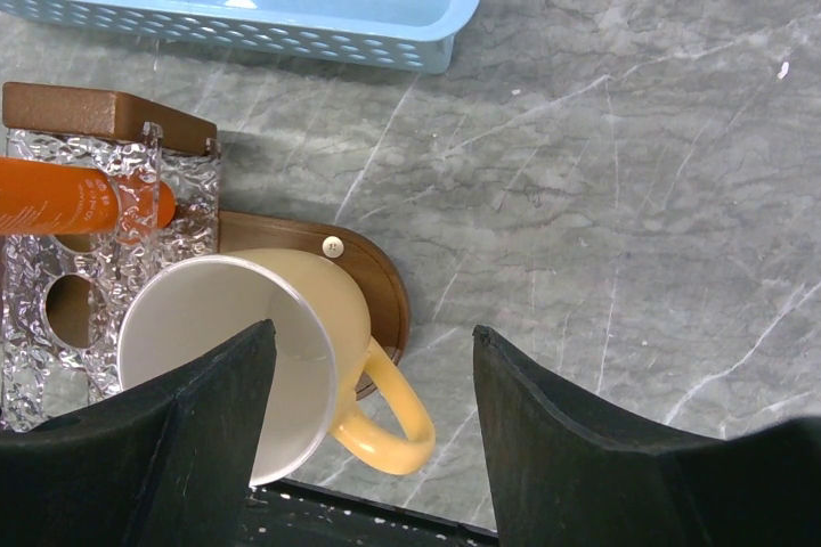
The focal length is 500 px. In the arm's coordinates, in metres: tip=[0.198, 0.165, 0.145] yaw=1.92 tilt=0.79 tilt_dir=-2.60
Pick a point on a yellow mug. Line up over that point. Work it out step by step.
Yellow mug: at (297, 291)
Where the gripper would land: (426, 280)
Gap right in the image ≈ -0.026 m
Gap up in the image ≈ 0.011 m (measured in the arm's xy plane; from this camera angle, the point appears below the landing spot)
Image right, in the arm's axes = (cos(yaw), sin(yaw)) = (cos(1.92), sin(1.92)) = (-0.342, 0.940)
Image up, in the arm's axes = (-sin(yaw), cos(yaw)) = (-0.940, -0.342)
Move = gap right × image right + gap up × image up = -0.026 × (-0.342, 0.940) + 0.011 × (-0.940, -0.342) = (-0.001, -0.028) m
New position = tip + move = (0.198, 0.165) + (-0.001, -0.028) = (0.197, 0.137) m
Distance to move = √((-0.001)² + (-0.028)²) = 0.028 m
Already lined up (within 0.02 m)? 0.028 ≥ 0.02, so no
